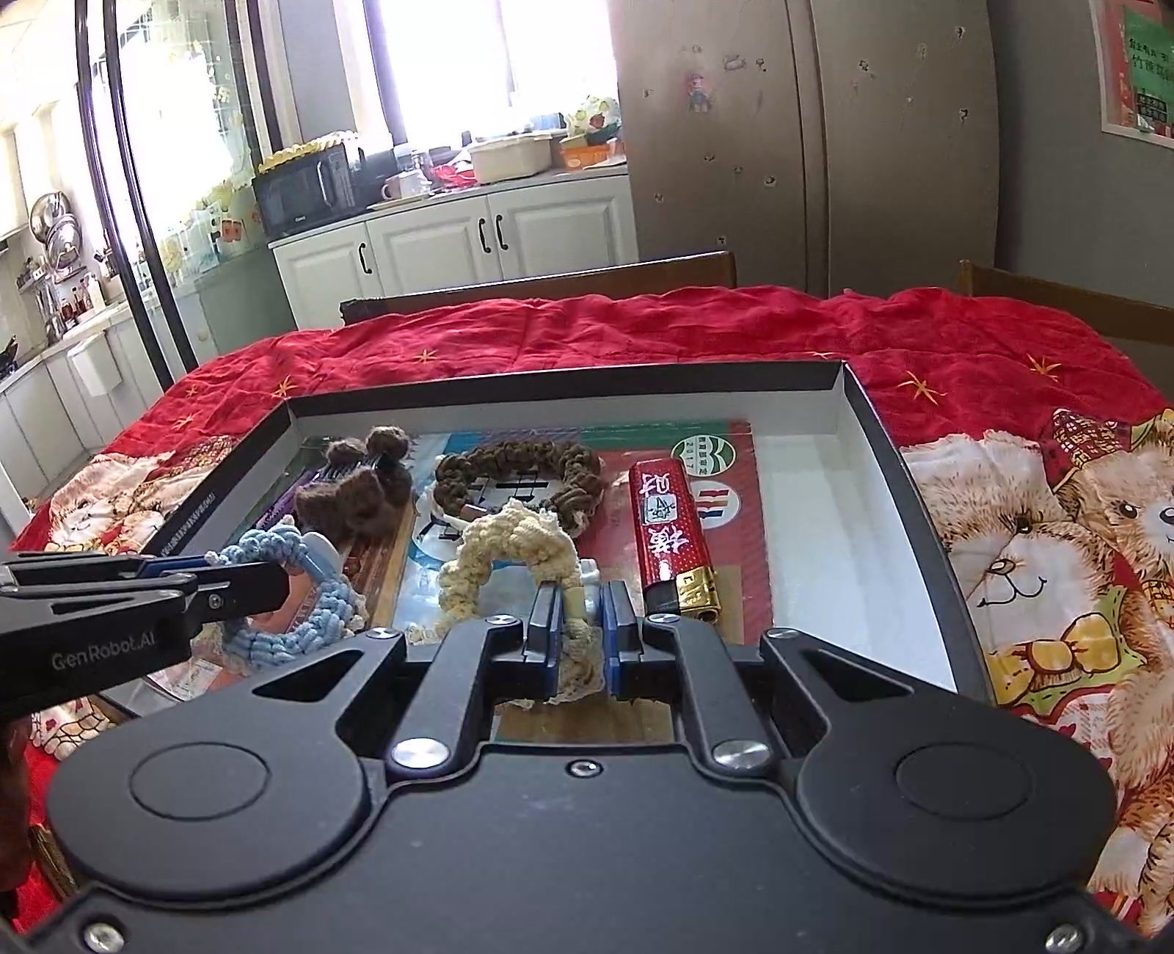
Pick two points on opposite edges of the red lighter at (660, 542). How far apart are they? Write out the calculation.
Physical size ≈ 2.4 cm
Edge pixels: (636, 546), (703, 537)
Apparent size = √((703 − 636)² + (546 − 537)²) = 68 px
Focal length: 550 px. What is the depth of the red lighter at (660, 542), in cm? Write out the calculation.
Distance from the camera = focal length × physical size / apparent size = 550 × 2.4 / 68 = 19.4 cm
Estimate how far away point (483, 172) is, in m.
1.555
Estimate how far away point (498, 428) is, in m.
0.286
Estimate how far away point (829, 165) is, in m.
0.988
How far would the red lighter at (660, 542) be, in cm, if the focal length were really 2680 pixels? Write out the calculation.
Distance from the camera = focal length × physical size / apparent size = 2680 × 2.4 / 68 = 94.6 cm
